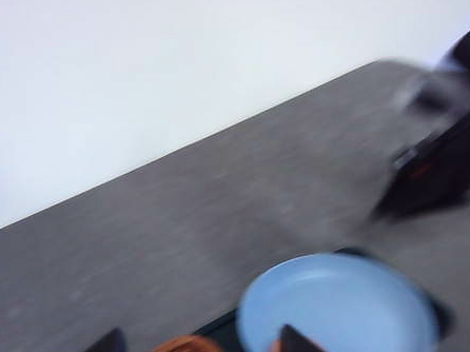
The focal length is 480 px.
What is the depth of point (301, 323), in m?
0.565
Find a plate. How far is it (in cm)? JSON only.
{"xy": [348, 302], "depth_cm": 58.0}
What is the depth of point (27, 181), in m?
0.781
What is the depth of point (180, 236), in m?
0.726
